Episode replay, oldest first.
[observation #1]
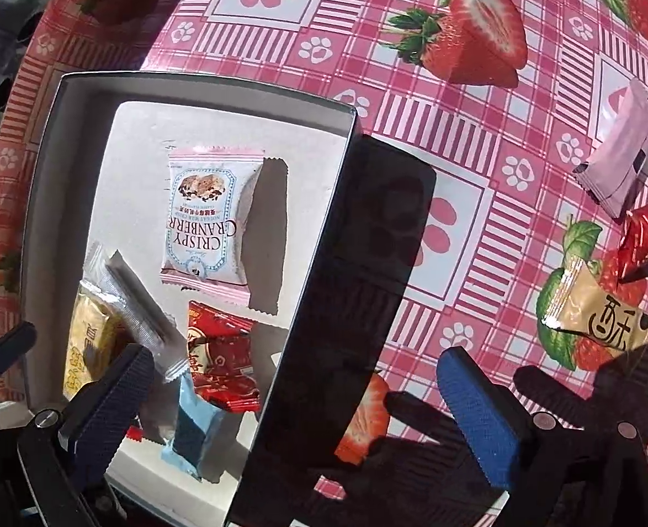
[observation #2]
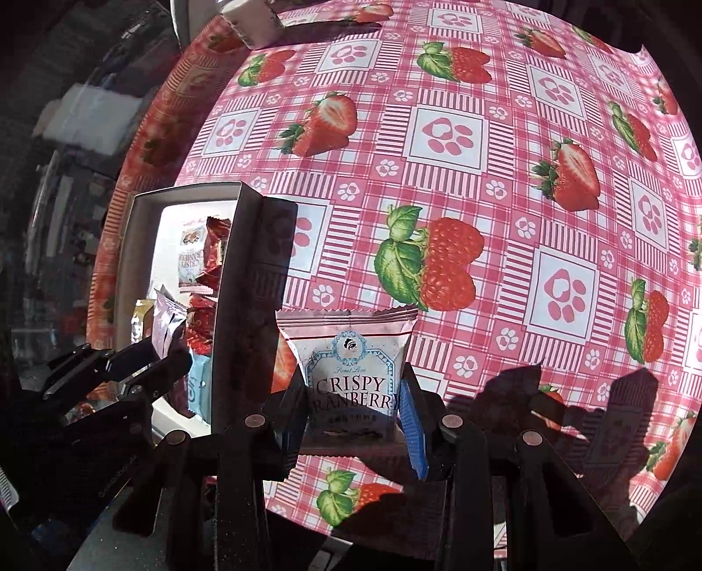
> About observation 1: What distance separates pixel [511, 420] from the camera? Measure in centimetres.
about 6.7 centimetres
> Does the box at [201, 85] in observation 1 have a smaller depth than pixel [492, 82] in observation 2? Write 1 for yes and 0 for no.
1
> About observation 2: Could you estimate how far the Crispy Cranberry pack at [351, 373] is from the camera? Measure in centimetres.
about 10.0 centimetres
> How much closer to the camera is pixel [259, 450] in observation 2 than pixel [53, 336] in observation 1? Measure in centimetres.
13.6 centimetres
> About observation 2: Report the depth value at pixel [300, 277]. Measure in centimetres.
about 22.0 centimetres
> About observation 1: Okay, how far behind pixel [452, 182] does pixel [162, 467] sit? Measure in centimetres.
about 4.4 centimetres
